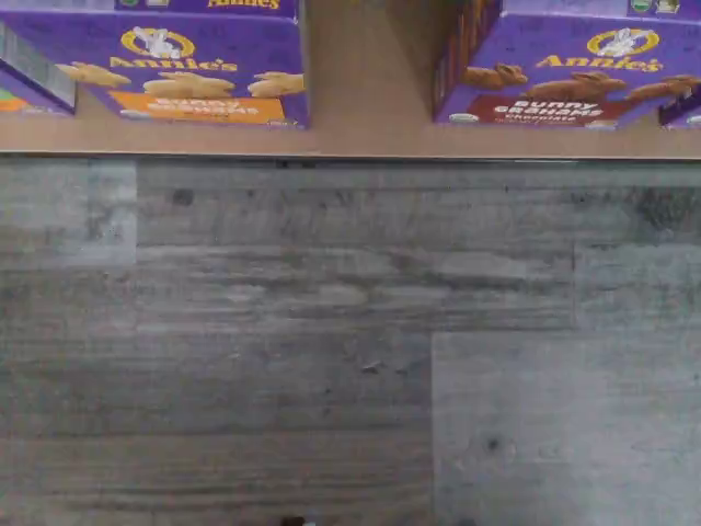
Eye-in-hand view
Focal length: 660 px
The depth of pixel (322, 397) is 0.56m.
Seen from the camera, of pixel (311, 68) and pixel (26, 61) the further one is pixel (311, 68).
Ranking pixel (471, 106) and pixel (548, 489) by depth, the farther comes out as pixel (548, 489).
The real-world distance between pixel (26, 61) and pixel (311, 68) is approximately 0.19m.
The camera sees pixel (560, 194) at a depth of 0.57m.
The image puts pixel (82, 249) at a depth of 0.55m.
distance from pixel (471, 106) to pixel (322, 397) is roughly 0.27m
